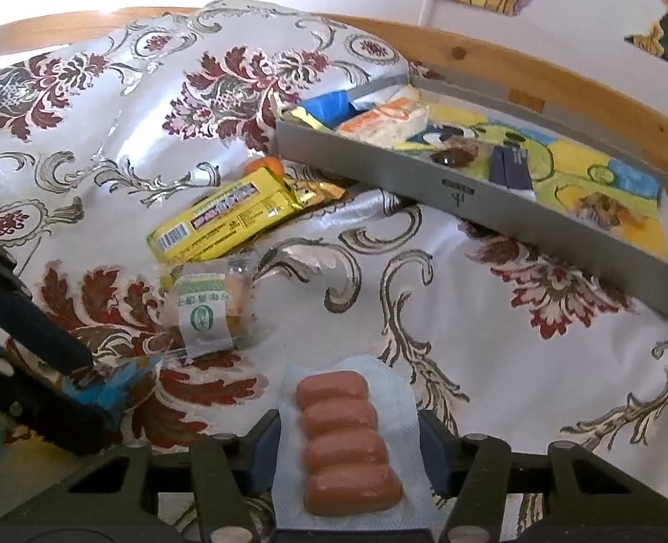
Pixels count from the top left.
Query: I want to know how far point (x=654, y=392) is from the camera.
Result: 0.167 m.
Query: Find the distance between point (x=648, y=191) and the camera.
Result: 0.344 m.
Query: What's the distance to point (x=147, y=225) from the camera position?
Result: 0.292 m.
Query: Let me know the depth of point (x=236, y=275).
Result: 0.236 m.
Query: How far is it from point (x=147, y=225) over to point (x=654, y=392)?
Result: 0.365 m.
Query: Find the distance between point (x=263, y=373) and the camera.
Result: 0.203 m.
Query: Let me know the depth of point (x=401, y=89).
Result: 0.472 m.
